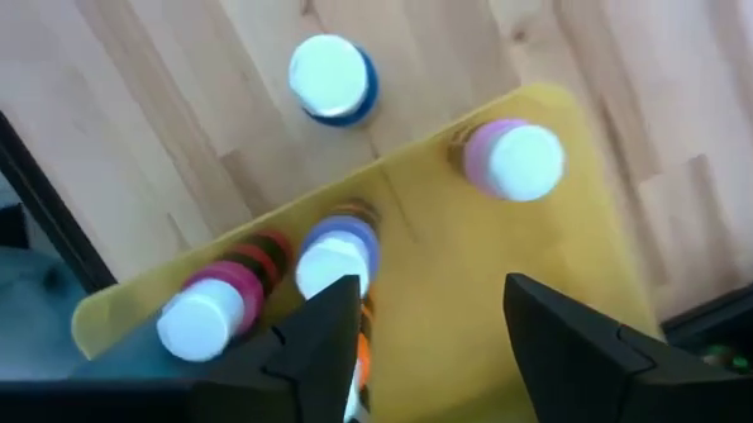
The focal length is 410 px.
1. Would you say the flat yellow tray seen at [572, 256] is left or right of the gripper?
right
2. how far ahead of the gripper tips is the flat yellow tray seen at [572, 256] along its axis
(Unit: m) Digits only.
0.142
